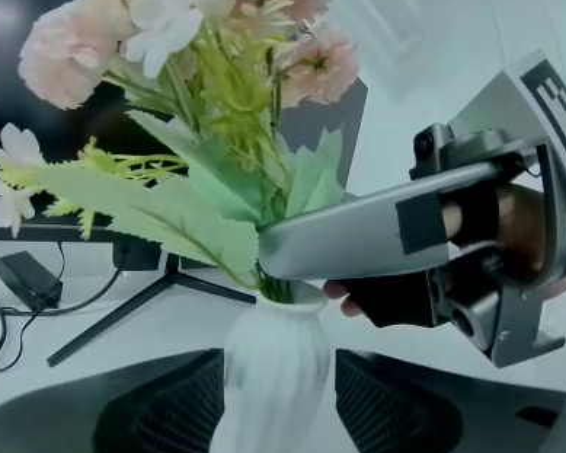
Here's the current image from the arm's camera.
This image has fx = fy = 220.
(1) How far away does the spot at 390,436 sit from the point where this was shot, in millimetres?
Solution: 50mm from the camera.
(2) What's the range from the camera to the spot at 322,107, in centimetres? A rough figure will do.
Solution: Looks like 35cm.
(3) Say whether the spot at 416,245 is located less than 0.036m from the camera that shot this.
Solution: No.
